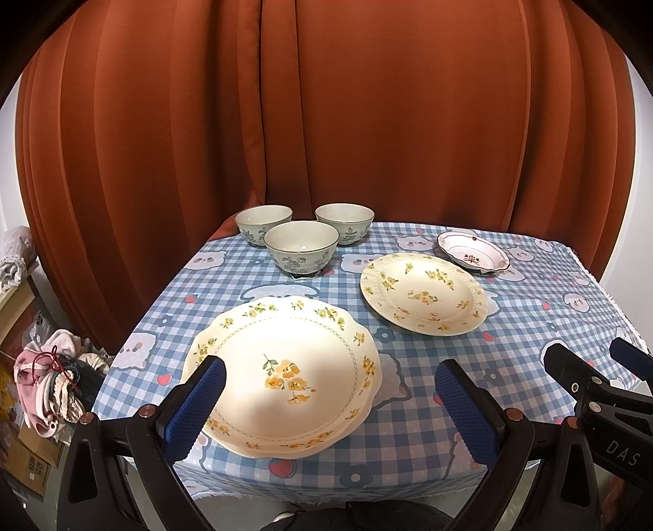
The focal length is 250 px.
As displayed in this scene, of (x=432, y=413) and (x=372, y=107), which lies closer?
(x=432, y=413)

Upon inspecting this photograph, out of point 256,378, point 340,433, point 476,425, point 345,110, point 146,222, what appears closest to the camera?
point 476,425

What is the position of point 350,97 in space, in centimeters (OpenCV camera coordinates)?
(4.8, -42.9, 45.6)

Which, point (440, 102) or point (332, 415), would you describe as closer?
point (332, 415)

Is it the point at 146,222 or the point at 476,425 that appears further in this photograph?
the point at 146,222

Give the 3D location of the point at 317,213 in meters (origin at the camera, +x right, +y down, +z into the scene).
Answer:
(-0.025, -0.153, 0.518)

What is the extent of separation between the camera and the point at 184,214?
566mm

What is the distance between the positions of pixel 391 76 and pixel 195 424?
0.666m

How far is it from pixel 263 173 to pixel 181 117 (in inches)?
10.44

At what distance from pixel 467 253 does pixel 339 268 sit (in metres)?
0.312

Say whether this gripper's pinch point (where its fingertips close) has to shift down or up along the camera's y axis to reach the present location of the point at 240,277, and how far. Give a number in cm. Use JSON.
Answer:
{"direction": "up", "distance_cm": 5.0}

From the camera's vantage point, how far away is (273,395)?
0.248m

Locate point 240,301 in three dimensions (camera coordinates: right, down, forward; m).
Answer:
(-0.141, 0.025, 0.385)

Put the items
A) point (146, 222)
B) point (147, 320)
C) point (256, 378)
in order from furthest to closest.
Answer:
1. point (146, 222)
2. point (147, 320)
3. point (256, 378)

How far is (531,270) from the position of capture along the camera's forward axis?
1.607ft

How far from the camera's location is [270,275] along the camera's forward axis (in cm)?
44.7

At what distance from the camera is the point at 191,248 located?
0.626 meters

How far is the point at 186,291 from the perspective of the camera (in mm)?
404

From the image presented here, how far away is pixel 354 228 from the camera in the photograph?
1.582 feet

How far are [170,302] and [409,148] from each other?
2.028 ft

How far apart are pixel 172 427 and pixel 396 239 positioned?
22.98 inches

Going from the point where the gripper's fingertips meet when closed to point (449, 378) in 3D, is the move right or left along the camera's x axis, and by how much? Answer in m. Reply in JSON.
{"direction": "right", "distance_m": 0.051}

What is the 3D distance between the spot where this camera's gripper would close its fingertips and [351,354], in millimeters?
160

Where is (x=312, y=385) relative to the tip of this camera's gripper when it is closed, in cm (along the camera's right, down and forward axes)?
(-1.8, 7.4, 12.9)

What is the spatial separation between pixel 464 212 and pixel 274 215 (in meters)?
0.519

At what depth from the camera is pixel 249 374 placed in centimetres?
26.6

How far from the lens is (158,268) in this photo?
0.665 metres
